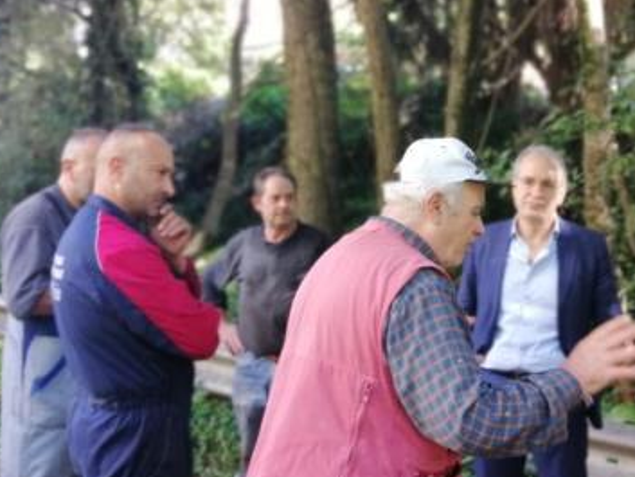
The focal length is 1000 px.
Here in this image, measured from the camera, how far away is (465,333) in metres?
2.38

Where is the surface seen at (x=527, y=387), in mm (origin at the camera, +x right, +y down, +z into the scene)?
(498, 353, 2361)

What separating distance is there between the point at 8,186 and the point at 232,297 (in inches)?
147

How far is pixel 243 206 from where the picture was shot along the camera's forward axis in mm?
12497

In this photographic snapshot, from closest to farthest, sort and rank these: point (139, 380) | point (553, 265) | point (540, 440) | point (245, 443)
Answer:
point (540, 440), point (139, 380), point (553, 265), point (245, 443)

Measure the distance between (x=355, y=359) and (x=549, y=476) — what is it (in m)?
1.87

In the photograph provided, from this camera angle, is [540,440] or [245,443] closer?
[540,440]

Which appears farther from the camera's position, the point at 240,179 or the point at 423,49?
the point at 240,179

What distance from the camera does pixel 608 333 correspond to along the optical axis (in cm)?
242

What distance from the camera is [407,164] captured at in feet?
8.38

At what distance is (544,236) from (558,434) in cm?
189

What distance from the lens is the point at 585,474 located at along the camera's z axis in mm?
3993

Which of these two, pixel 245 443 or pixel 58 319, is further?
pixel 245 443

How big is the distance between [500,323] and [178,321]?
1.43m

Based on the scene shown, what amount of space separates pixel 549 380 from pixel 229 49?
36.3 ft

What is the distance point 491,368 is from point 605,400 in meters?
2.14

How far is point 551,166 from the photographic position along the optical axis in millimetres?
4087

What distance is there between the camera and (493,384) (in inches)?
93.0

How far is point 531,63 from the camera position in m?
9.01

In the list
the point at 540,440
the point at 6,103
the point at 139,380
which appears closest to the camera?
the point at 540,440

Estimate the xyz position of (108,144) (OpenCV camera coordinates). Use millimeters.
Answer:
(-726, -330, 3578)

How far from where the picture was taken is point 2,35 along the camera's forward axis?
452 inches

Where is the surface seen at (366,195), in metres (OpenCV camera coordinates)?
(0.54, -0.48, 11.04)
